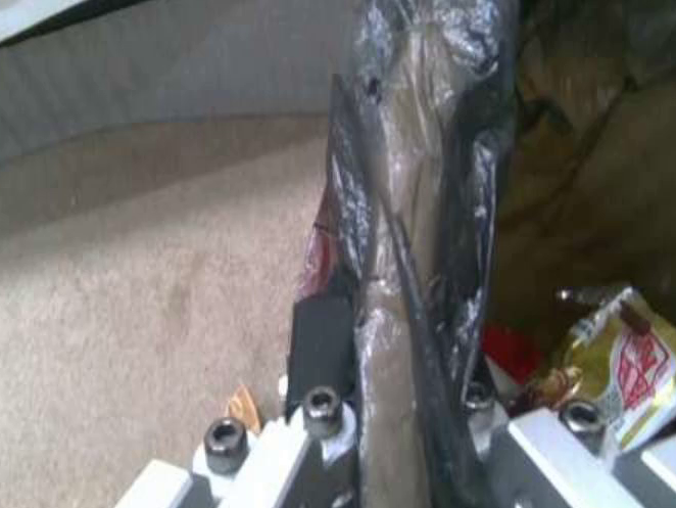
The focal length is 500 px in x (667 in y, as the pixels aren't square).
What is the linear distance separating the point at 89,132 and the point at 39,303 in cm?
20.1

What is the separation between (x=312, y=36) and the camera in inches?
23.55

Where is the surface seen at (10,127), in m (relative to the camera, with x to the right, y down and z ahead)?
(-0.443, -0.128, 0.661)

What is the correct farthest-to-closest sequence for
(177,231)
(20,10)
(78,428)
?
(177,231) → (78,428) → (20,10)

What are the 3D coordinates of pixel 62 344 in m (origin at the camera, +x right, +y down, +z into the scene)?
(-0.331, 0.082, 0.588)

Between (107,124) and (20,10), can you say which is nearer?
(20,10)

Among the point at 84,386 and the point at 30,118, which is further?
the point at 30,118

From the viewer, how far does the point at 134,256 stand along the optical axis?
62.8 centimetres

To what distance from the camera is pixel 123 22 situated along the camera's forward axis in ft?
1.910

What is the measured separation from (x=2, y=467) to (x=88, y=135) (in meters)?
0.348

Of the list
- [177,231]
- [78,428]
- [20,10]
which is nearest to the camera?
[20,10]

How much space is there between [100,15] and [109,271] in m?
0.229

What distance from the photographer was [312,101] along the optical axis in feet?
2.212

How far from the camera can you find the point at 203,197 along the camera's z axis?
0.658 metres

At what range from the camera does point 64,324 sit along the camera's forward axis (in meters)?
0.597

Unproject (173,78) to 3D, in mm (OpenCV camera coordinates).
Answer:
(-216, -172, 649)

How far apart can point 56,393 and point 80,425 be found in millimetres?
46

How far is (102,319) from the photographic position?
0.597m

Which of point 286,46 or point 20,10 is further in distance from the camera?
point 286,46

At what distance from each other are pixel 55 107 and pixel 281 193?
317mm

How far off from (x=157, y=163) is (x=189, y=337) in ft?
0.685

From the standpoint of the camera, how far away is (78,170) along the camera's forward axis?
2.237 feet

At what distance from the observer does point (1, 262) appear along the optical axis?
0.633 meters
